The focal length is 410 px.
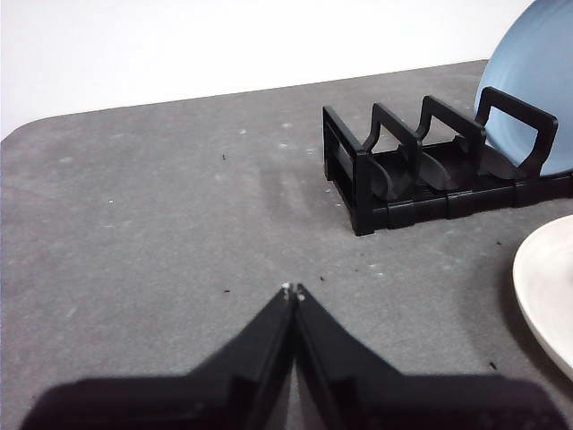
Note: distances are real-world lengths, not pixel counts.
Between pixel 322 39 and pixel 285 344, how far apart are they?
0.726 m

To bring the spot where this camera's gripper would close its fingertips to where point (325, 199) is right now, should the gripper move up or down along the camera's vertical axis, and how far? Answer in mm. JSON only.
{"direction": "up", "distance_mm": 43}

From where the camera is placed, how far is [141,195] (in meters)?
0.443

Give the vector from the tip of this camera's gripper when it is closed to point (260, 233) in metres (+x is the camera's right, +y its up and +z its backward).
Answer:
(-0.030, 0.011, -0.235)

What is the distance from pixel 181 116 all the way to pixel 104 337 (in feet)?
1.473

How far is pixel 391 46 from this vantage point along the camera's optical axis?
76.1 cm

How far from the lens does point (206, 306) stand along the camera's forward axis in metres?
0.296

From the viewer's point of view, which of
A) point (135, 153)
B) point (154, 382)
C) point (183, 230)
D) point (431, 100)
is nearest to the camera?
point (154, 382)

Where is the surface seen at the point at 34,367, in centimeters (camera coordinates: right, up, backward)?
(-16.7, -9.8, -26.3)

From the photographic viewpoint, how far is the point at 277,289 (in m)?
0.305

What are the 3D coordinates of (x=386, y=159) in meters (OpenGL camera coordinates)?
(0.095, 0.058, -0.417)

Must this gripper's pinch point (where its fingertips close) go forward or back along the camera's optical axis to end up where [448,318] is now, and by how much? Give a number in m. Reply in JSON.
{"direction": "forward", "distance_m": 0.138}

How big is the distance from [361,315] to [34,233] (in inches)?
12.73

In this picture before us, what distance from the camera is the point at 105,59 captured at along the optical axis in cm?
69.2

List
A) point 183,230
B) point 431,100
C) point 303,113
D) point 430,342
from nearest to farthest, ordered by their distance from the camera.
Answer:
point 430,342, point 183,230, point 431,100, point 303,113

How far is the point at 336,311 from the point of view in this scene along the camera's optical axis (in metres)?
0.283

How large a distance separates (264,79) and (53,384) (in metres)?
0.623

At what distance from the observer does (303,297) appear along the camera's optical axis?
118 millimetres

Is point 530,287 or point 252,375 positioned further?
point 530,287

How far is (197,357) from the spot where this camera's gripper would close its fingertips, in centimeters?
15.4

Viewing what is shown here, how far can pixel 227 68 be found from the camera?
733 millimetres

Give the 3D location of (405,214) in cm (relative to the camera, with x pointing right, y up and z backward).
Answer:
(9.7, 0.1, -35.4)

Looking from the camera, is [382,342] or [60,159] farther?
[60,159]

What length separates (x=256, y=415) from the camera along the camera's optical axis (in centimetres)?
7.2

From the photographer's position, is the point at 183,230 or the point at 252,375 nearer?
the point at 252,375

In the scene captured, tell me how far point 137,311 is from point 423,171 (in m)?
0.284

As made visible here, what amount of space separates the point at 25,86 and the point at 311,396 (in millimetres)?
799
